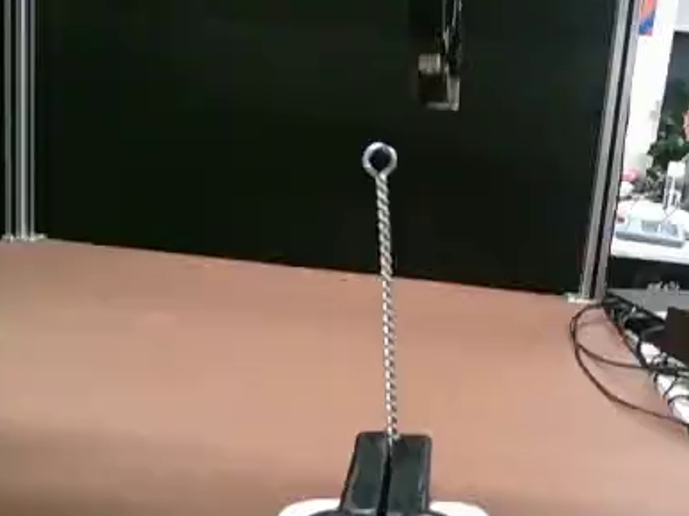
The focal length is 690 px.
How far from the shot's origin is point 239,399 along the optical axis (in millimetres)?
800

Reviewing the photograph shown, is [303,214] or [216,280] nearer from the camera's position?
[216,280]

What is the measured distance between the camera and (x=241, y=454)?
68.2cm

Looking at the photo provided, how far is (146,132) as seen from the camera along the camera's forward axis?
1390 millimetres

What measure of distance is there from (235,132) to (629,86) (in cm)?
75.4

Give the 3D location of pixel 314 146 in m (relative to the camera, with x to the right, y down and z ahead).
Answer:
(-0.056, -0.215, 1.341)

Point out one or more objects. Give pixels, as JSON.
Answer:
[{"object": "test tube brush", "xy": [383, 296]}]

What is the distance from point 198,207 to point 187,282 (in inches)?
8.29

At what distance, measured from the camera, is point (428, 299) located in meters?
1.244

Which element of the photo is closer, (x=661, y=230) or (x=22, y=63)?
(x=22, y=63)

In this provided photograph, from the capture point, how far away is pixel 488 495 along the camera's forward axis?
629 millimetres

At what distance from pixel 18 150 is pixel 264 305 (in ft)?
2.046

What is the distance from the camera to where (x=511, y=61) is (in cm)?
124.3

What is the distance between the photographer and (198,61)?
1.343 meters

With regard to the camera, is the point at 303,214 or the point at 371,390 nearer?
the point at 371,390

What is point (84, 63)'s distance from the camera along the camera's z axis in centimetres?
137.7

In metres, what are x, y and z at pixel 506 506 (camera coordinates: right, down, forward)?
(0.146, 0.223, 0.614)

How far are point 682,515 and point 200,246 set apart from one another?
3.430 ft
